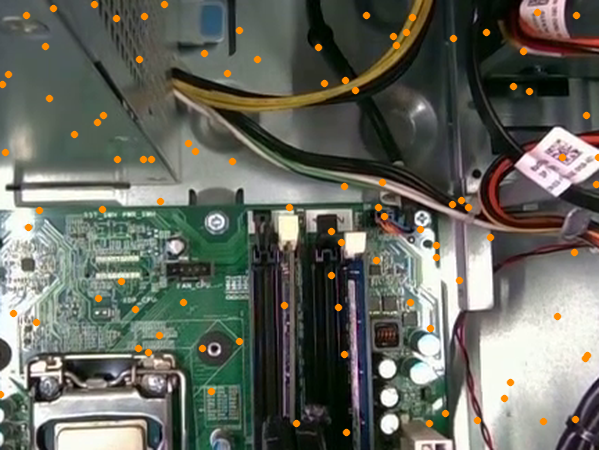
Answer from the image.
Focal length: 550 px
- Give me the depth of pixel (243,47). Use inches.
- Pixel (243,47) sits about 8.2 in away.
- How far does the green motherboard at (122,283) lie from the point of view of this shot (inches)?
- The depth is 7.3 in.
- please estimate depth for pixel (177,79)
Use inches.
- Maybe 7.0 in.
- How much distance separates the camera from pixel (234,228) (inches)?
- I'd say 7.5 in.
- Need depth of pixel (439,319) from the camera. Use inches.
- Depth: 7.8 in.
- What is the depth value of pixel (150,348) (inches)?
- That's 7.3 in.
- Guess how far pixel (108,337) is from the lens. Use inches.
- It's roughly 7.2 in from the lens.
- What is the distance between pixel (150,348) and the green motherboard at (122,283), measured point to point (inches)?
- Straight line: 0.9 in.
